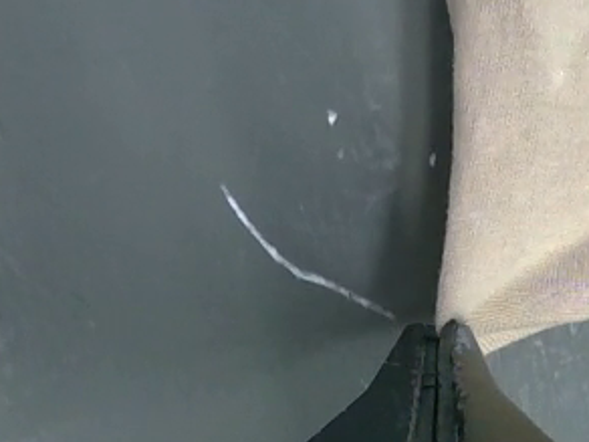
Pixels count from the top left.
[request] At what distance from the camera does the spot at x=200, y=212 appear?
[reply] The spot at x=200, y=212 is at a depth of 14.7 cm.
[request] Find the real distance, not the image one, between the spot at x=200, y=212 and the spot at x=216, y=303.
[reply] The distance of the spot at x=200, y=212 from the spot at x=216, y=303 is about 1.7 cm.
[request] From this vantage point, how far off is the spot at x=216, y=303?
[reply] The camera is separated from the spot at x=216, y=303 by 15.0 cm.
[request] Length of the straight line joining the spot at x=251, y=336 and the spot at x=243, y=49?
[reply] Measured point to point, the spot at x=251, y=336 and the spot at x=243, y=49 are 5.3 cm apart.
